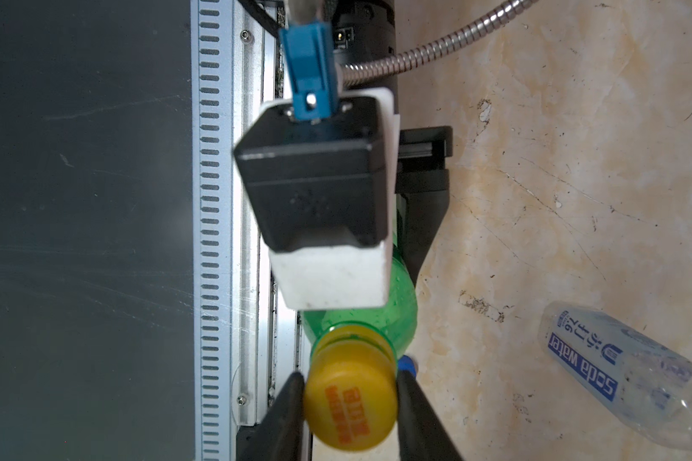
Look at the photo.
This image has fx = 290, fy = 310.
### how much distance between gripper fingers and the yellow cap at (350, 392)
0.017 m

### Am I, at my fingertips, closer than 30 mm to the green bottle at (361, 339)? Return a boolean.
True

